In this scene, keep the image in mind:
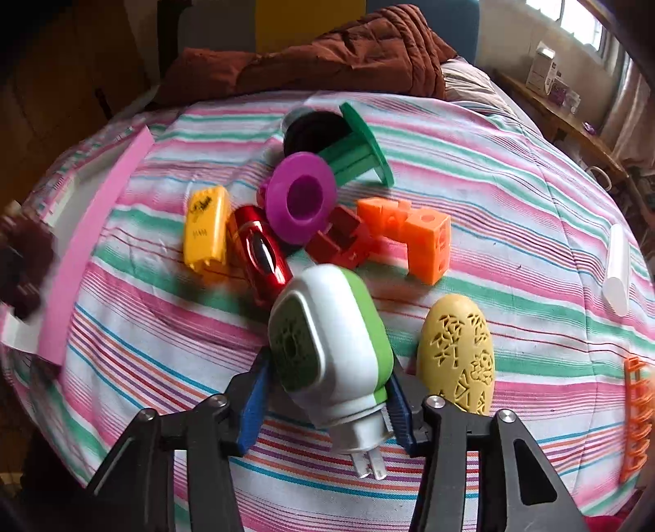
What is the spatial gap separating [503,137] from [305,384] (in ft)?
1.254

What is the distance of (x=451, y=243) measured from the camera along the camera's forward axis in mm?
162

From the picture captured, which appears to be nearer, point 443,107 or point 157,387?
point 157,387

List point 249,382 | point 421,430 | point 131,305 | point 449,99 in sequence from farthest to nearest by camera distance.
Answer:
point 449,99 > point 131,305 > point 249,382 > point 421,430

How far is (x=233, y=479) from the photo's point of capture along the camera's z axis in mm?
93

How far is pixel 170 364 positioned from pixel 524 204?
0.324 m

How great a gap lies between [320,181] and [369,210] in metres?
0.035

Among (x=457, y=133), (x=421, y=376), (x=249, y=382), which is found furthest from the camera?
(x=457, y=133)

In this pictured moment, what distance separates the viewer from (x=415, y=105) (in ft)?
0.832

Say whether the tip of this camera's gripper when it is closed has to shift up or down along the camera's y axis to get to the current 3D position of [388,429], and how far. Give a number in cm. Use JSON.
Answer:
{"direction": "down", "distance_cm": 2.1}

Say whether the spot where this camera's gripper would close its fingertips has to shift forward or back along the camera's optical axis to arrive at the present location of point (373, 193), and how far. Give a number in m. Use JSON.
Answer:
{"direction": "forward", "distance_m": 0.055}

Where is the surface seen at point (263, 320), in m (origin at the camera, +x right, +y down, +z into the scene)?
(-0.035, 0.019, 0.136)

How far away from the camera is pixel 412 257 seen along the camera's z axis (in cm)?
13.9

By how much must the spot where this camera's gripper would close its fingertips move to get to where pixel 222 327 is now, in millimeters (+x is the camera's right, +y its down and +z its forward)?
(-60, -13, 5)

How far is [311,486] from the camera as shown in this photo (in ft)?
0.309

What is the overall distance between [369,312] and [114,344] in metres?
0.166

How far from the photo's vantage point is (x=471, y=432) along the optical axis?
2.47 inches

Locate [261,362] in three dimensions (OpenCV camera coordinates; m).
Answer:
(-0.028, 0.033, 0.103)

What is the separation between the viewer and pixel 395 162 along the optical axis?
0.664ft

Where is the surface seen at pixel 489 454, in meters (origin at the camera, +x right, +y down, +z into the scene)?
(0.053, 0.055, 0.055)

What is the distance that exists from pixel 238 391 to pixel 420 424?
65mm

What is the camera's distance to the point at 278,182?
0.130 m

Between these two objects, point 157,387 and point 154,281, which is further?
point 154,281

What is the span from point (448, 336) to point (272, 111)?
0.310 metres

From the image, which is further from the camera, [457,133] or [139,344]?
[457,133]

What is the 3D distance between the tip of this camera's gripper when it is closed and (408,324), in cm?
4.8

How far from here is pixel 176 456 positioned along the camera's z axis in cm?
9.6
